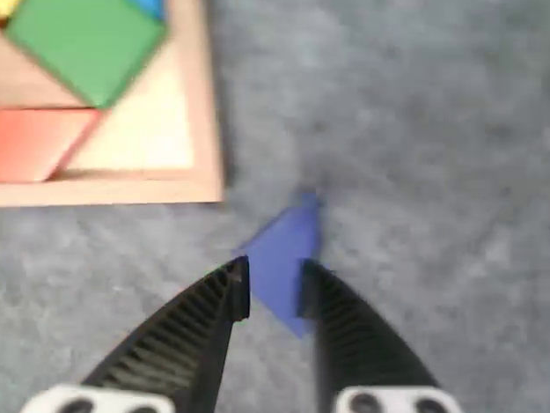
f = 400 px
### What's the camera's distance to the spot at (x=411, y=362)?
Roughly 8.7 centimetres.

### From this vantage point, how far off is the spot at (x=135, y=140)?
Roughly 14.4 centimetres.

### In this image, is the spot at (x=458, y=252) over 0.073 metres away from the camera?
Yes.

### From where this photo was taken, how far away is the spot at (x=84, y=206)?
Roughly 15.9 centimetres.

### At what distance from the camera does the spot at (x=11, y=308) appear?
Roughly 17.7 centimetres.

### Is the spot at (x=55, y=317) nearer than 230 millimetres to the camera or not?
Yes.

